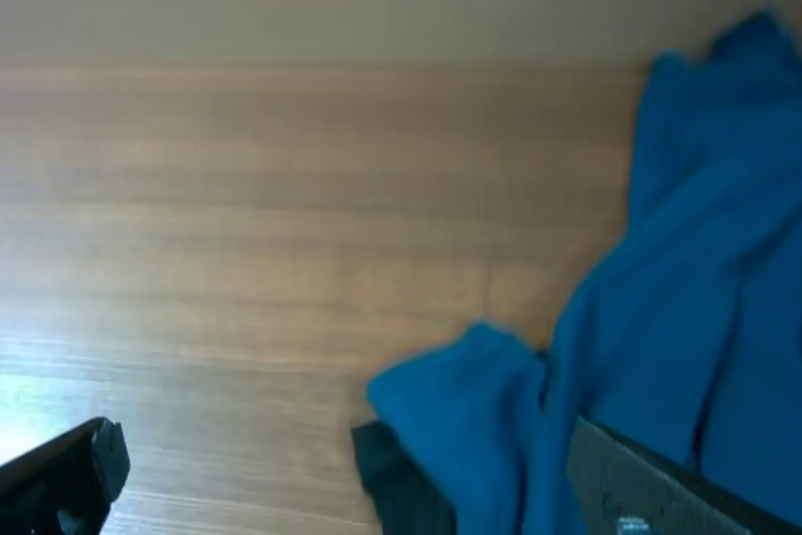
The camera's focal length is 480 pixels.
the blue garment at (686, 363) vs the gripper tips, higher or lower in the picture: higher
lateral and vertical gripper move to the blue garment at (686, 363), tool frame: right 0.220 m, down 0.116 m
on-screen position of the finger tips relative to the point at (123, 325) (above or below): below
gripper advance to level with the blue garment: 0.186 m
